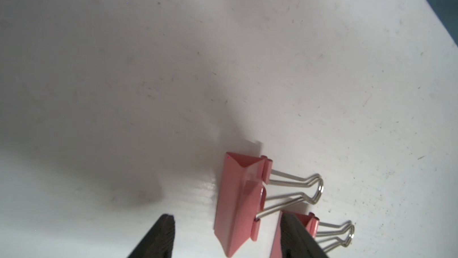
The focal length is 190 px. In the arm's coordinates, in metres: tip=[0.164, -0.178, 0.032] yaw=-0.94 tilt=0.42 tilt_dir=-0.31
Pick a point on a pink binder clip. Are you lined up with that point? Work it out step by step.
Pink binder clip: pixel (247, 171)
Spot straight below the gripper: (216, 195)
Gap right in the image ≈ 0.014 m
Gap up in the image ≈ 0.019 m
Image right, in the arm's axes = (cos(yaw), sin(yaw)) = (cos(-0.94), sin(-0.94)) = (0.590, -0.808)
Image up, in the arm's axes = (-sin(yaw), cos(yaw)) = (0.808, 0.590)
Move = gap right × image right + gap up × image up = 0.014 × (0.590, -0.808) + 0.019 × (0.808, 0.590) = (0.024, 0.000) m
Goal = tip + move = (0.164, -0.178) + (0.024, 0.000) = (0.188, -0.178) m
Distance to move = √(0.024² + 0.000²) = 0.024 m
Lined up (within 0.02 m)? 0.024 ≥ 0.02, so no
